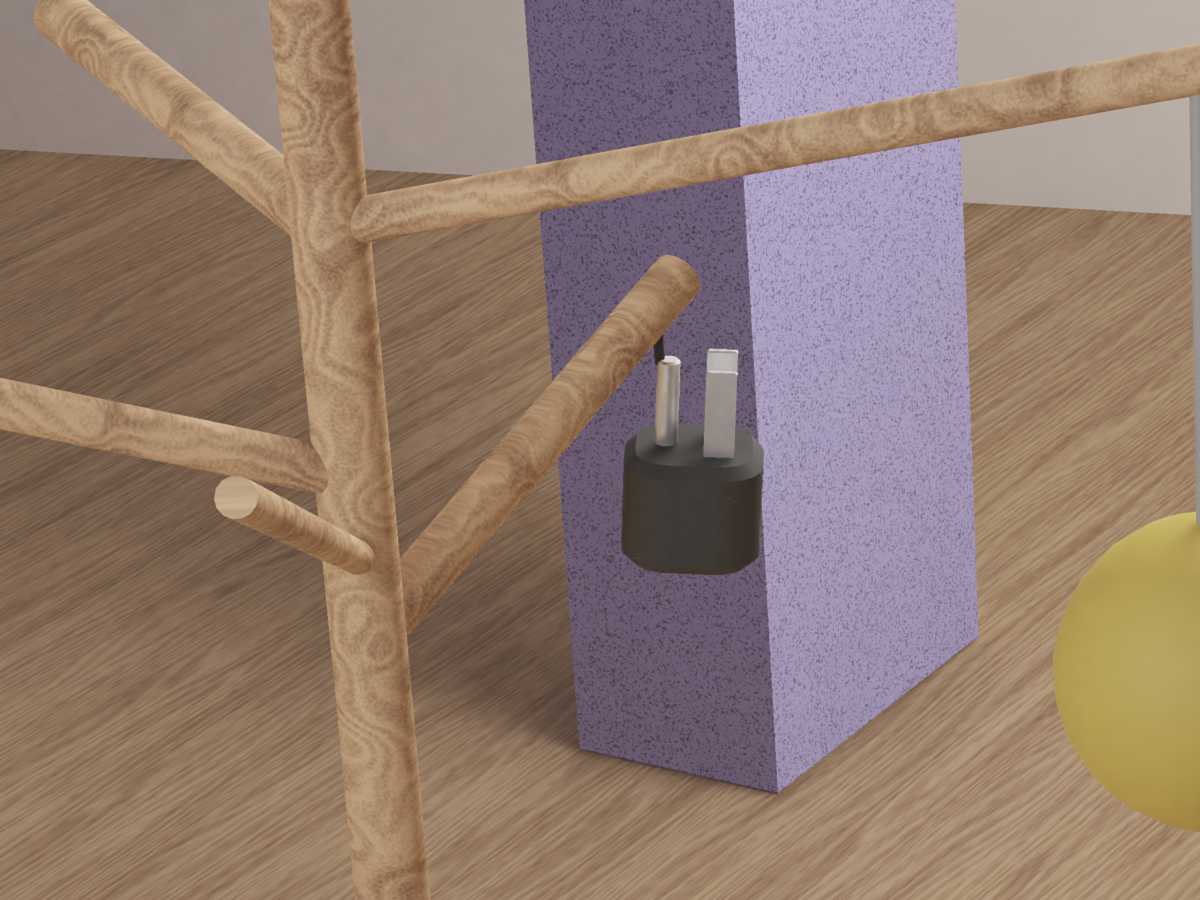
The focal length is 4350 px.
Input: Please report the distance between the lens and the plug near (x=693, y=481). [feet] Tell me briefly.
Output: Depth: 3 feet.
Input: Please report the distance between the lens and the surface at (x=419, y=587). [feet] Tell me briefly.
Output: Depth: 3 feet.
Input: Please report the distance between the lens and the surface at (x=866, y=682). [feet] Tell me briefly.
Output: Depth: 10 feet.
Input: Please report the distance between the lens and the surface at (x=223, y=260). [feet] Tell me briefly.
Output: Depth: 14 feet.
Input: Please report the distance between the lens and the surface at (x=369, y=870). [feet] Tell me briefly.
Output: Depth: 3 feet.
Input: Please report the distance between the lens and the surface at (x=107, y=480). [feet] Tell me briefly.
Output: Depth: 12 feet.
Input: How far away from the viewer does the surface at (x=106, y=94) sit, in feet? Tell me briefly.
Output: It's 15 feet away.
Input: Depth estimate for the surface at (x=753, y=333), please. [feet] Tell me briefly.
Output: The surface at (x=753, y=333) sits about 10 feet away.
